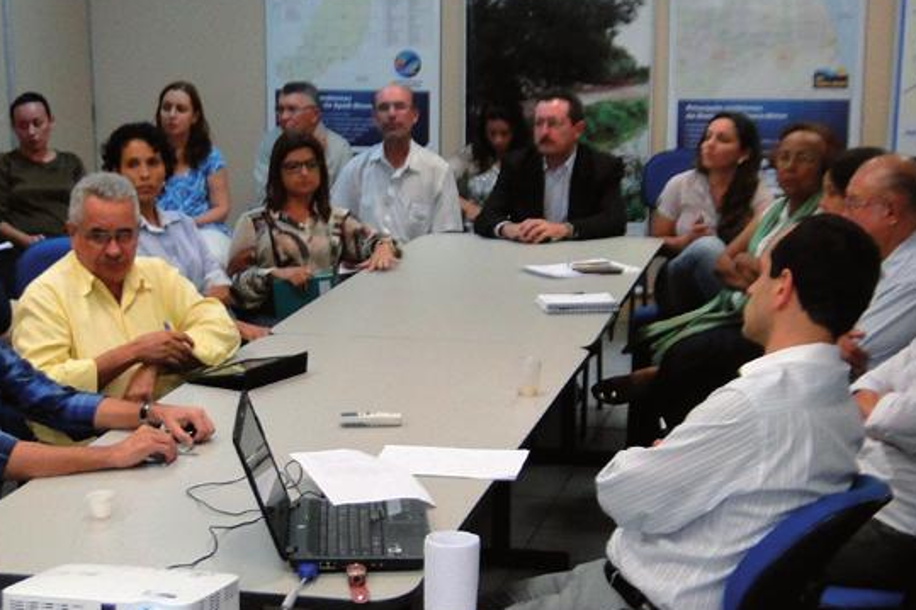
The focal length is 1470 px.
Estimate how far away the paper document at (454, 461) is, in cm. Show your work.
Opposite edges: (378, 457), (525, 463)
Physical span ≈ 33.0 cm
Span in pixels = sqrt((525 - 378)^2 + (463 - 457)^2) = 147 px
Distance = focal length * physical span / span in pixels = 1470 * 33.0 / 147 = 330.0 cm
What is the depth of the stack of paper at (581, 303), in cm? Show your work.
Opposite edges: (536, 303), (617, 301)
Physical span ≈ 27.7 cm
Span in pixels = sqrt((617 - 536)^2 + (303 - 301)^2) = 81 px
Distance = focal length * physical span / span in pixels = 1470 * 27.7 / 81 = 502.7 cm
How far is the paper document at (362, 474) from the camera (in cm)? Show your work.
Opposite edges: (289, 456), (434, 503)
Physical span ≈ 32.5 cm
Span in pixels = sqrt((434 - 289)^2 + (503 - 456)^2) = 152 px
Distance = focal length * physical span / span in pixels = 1470 * 32.5 / 152 = 314.3 cm
